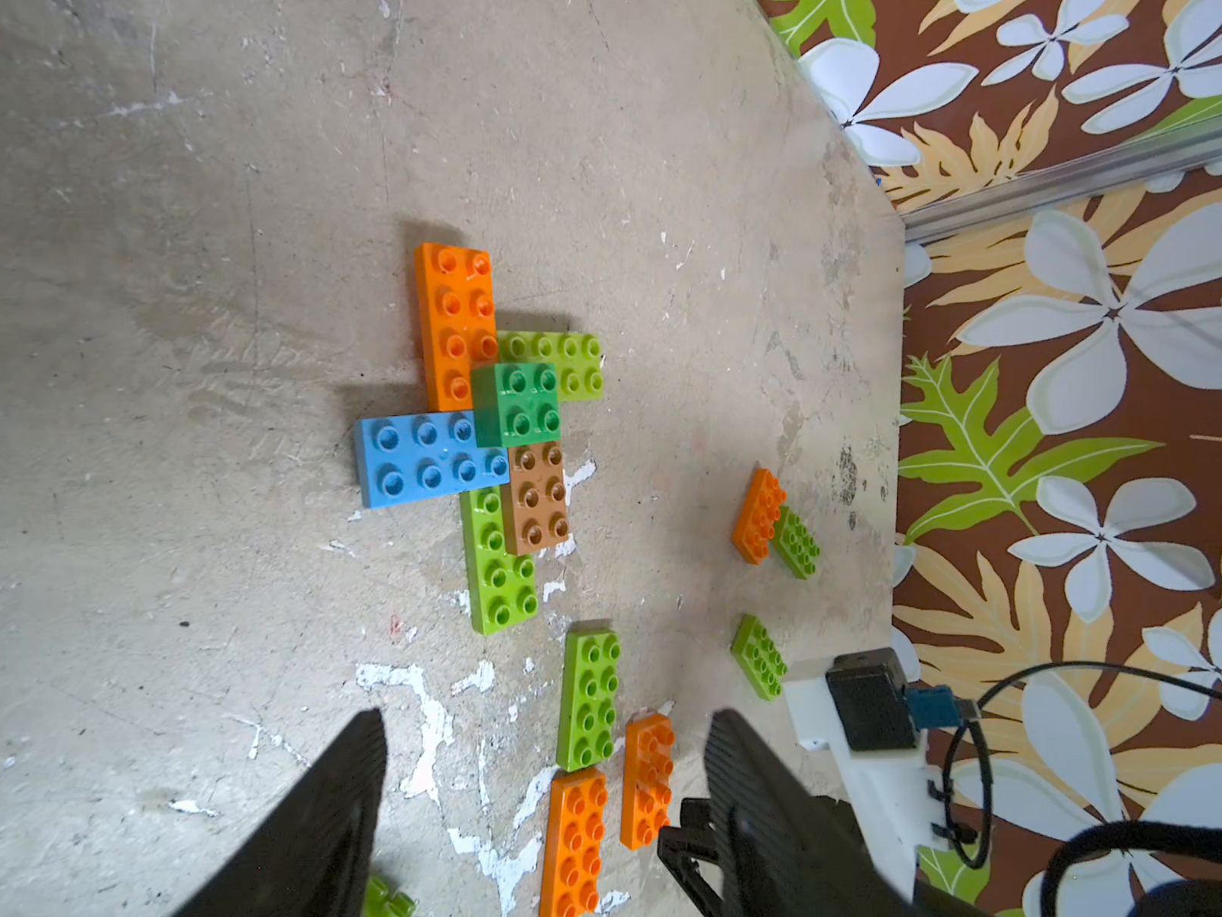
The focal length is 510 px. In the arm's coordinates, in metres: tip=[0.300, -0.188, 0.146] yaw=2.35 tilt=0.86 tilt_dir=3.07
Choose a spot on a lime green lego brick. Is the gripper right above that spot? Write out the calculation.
Lime green lego brick: at (500, 575)
Spot straight below the gripper: (320, 607)
Gap right in the image ~ 0.075 m
Gap up in the image ~ 0.005 m
Image right, in the arm's axes = (cos(yaw), sin(yaw)) = (cos(2.35), sin(2.35)) = (-0.703, 0.711)
Image up, in the arm's axes = (-sin(yaw), cos(yaw)) = (-0.711, -0.703)
Move = gap right * image right + gap up * image up = 0.075 * (-0.703, 0.711) + 0.005 * (-0.711, -0.703) = (-0.056, 0.050) m
New position = tip + move = (0.300, -0.188) + (-0.056, 0.050) = (0.244, -0.138) m
Length of the move = sqrt((-0.056)**2 + 0.050**2) = 0.075 m
Lined up (within 0.02 m)? 0.075 >= 0.02, so no
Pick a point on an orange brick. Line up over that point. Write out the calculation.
Orange brick: at (454, 272)
Spot straight below the gripper: (320, 607)
Gap right in the image ~ 0.042 m
Gap up in the image ~ 0.125 m
Image right, in the arm's axes = (cos(yaw), sin(yaw)) = (cos(2.35), sin(2.35)) = (-0.703, 0.711)
Image up, in the arm's axes = (-sin(yaw), cos(yaw)) = (-0.711, -0.703)
Move = gap right * image right + gap up * image up = 0.042 * (-0.703, 0.711) + 0.125 * (-0.711, -0.703) = (-0.118, -0.058) m
New position = tip + move = (0.300, -0.188) + (-0.118, -0.058) = (0.182, -0.246) m
Length of the move = sqrt((-0.118)**2 + (-0.058)**2) = 0.131 m
Lined up before moving (within 0.02 m)? 0.131 >= 0.02, so no
